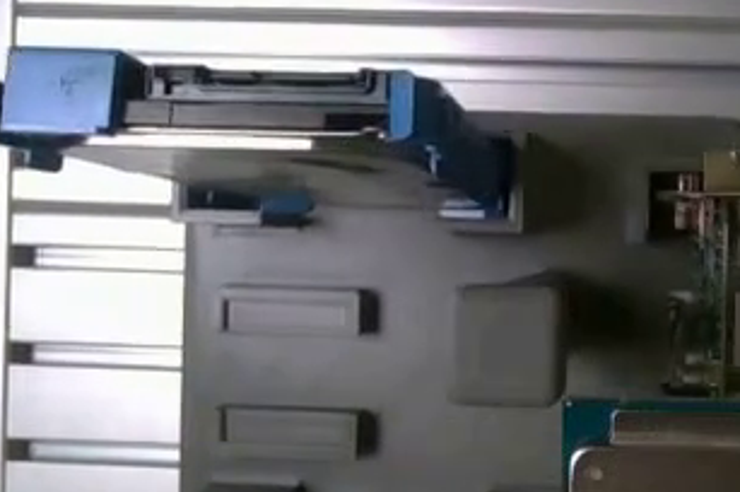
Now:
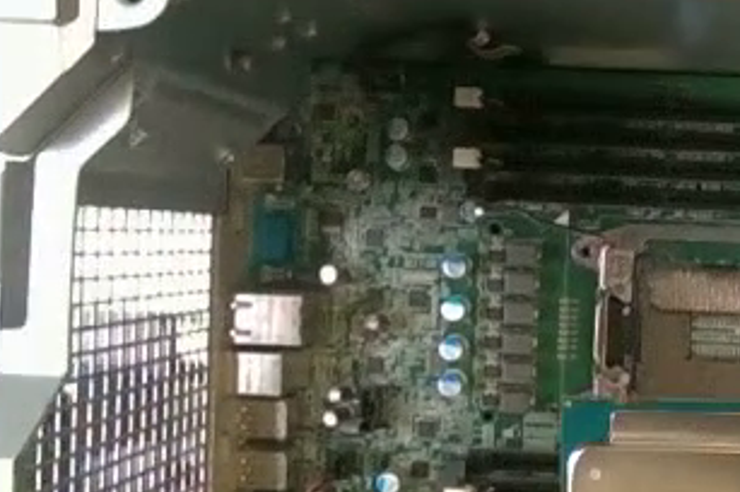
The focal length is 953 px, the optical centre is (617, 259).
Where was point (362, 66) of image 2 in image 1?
out of view
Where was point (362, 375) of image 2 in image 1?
out of view
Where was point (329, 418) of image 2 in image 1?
out of view
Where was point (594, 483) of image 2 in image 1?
moved
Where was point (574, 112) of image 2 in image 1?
out of view
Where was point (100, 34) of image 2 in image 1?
out of view
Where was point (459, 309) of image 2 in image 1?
out of view
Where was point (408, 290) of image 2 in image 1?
out of view
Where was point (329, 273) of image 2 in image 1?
out of view
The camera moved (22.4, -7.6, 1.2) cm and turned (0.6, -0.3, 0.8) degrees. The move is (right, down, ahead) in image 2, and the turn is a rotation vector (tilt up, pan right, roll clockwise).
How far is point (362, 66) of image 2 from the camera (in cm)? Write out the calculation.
Match in image 1: out of view, so can't triangulate
Depth ~ 34.0 cm
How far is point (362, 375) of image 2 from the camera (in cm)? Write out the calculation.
Match in image 1: out of view, so can't triangulate
Depth ~ 34.1 cm
